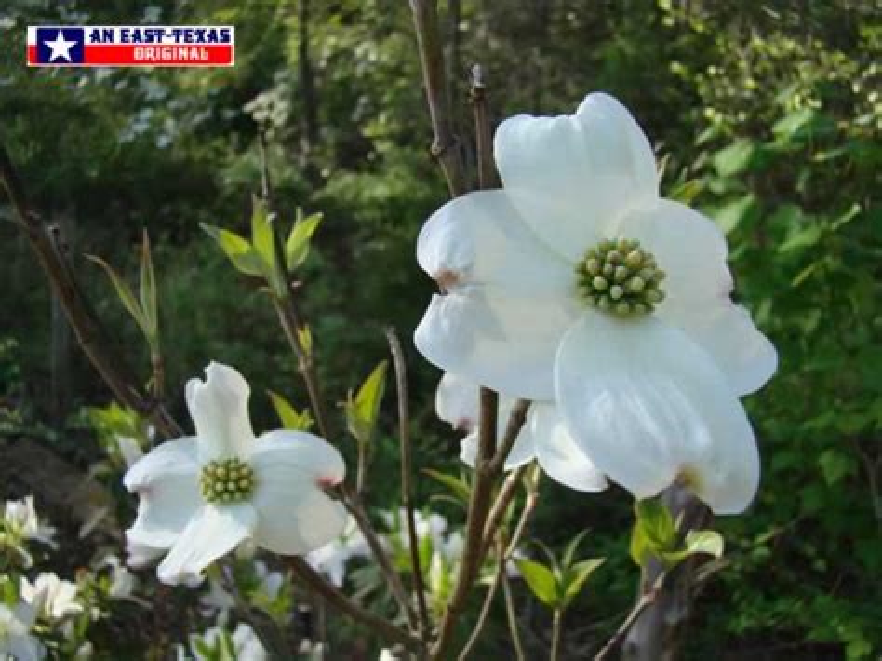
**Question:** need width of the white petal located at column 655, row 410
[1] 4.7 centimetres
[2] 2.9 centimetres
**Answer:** 2

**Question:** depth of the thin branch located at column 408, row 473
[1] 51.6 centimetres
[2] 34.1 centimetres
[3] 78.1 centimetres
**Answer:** 1

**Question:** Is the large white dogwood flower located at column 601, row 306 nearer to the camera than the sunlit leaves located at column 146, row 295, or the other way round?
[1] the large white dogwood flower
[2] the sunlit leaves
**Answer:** 1

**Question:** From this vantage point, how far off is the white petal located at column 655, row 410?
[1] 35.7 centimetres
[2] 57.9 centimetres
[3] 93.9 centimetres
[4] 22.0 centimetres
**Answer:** 1

